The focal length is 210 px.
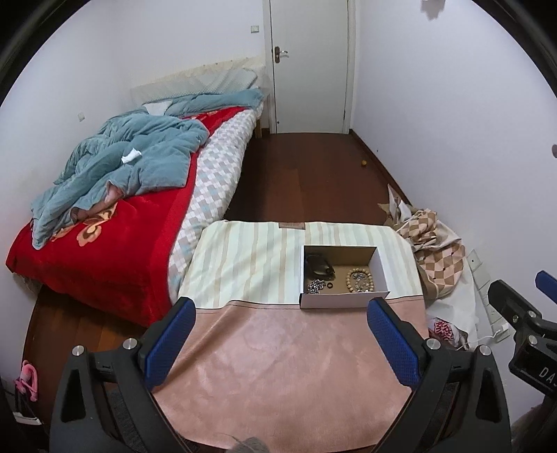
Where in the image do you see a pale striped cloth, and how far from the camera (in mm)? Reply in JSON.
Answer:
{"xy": [251, 265], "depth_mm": 512}

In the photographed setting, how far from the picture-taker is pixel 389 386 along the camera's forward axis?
30.2cm

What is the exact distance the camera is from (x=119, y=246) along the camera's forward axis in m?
0.491

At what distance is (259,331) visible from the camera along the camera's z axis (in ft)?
1.324

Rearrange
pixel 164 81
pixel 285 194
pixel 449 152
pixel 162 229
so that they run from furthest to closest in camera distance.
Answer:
pixel 164 81 → pixel 285 194 → pixel 449 152 → pixel 162 229

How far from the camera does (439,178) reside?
907 mm

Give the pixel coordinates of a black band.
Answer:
(319,265)

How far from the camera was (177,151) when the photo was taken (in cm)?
73.5

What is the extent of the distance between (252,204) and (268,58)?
160.9 centimetres

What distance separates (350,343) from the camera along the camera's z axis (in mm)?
378

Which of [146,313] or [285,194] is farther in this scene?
[285,194]

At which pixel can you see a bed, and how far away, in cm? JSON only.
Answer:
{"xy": [115, 243], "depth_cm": 49.9}

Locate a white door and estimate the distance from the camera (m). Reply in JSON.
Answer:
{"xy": [310, 66], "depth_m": 1.685}

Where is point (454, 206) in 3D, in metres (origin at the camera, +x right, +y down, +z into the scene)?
(0.889, -0.151, 0.816)

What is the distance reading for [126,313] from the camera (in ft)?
1.827

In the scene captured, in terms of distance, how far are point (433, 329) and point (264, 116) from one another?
2426 millimetres

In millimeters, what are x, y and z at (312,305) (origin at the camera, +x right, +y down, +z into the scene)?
(67, 141, 422)

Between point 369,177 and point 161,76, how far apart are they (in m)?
2.384

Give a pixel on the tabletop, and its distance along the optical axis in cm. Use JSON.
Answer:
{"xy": [279, 366], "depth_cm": 35.4}

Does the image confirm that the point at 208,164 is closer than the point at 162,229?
No

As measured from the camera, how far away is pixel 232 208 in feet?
4.496

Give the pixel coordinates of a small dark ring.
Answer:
(329, 286)

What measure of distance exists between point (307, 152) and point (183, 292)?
70.59 inches
